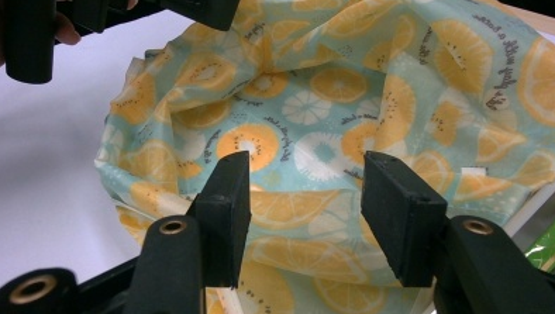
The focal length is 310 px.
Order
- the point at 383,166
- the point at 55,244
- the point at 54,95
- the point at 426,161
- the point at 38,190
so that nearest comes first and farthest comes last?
the point at 383,166, the point at 426,161, the point at 55,244, the point at 38,190, the point at 54,95

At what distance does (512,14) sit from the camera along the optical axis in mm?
154

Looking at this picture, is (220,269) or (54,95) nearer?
(220,269)

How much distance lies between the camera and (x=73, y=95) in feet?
0.960

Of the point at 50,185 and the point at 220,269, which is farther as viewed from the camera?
the point at 50,185

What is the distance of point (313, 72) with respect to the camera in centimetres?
28.2

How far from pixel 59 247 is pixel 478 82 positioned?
0.840ft

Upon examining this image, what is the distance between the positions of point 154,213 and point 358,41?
6.65 inches

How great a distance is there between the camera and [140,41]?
34.9cm

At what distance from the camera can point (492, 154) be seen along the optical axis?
0.444ft

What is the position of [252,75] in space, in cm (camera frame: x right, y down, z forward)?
(-2.0, -6.9, 25.7)

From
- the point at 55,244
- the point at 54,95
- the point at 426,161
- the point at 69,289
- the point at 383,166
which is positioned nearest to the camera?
the point at 69,289

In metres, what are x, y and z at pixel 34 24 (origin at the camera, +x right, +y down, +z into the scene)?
(-0.146, -0.080, 0.184)

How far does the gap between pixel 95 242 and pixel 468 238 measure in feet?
0.670

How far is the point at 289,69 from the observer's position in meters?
0.267

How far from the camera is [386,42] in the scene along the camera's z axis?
0.201m

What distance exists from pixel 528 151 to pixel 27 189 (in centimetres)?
30.3

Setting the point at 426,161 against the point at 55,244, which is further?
the point at 55,244

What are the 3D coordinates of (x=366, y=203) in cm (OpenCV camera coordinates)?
(2.9, 1.5, 9.9)

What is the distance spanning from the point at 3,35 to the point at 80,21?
5.9 cm

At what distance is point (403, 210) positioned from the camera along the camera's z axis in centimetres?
7.3

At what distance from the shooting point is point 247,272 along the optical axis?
145 millimetres
